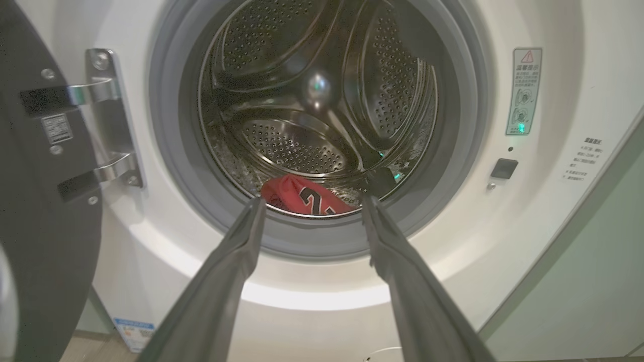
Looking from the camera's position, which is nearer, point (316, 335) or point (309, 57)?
point (316, 335)

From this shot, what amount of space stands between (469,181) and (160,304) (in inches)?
18.02

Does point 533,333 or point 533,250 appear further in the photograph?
point 533,333

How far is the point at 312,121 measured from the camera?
2.060 feet

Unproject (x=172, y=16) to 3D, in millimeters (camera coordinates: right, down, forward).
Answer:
(-120, -128, 197)

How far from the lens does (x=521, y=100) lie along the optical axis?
226 mm

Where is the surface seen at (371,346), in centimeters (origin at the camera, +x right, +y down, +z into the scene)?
(8.8, 29.5, 41.8)

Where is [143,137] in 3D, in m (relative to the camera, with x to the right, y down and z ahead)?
(-0.179, -0.037, 0.250)

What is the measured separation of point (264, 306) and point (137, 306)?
0.662 ft

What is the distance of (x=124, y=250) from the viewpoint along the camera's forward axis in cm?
31.0

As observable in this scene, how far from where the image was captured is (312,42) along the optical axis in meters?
0.543

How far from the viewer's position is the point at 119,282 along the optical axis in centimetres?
34.3

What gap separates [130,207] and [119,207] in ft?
0.036

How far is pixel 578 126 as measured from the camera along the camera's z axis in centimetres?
21.9

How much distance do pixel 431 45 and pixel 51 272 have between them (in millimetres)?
384

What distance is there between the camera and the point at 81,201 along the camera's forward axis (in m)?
0.216

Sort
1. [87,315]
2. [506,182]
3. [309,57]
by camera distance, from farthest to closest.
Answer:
[309,57]
[87,315]
[506,182]

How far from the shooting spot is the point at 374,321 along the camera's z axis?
37.7cm

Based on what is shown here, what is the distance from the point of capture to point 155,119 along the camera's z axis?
0.240 m

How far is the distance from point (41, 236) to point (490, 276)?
1.551 ft

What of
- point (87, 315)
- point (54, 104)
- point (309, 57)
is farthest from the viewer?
point (309, 57)

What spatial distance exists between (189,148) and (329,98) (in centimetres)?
39.9
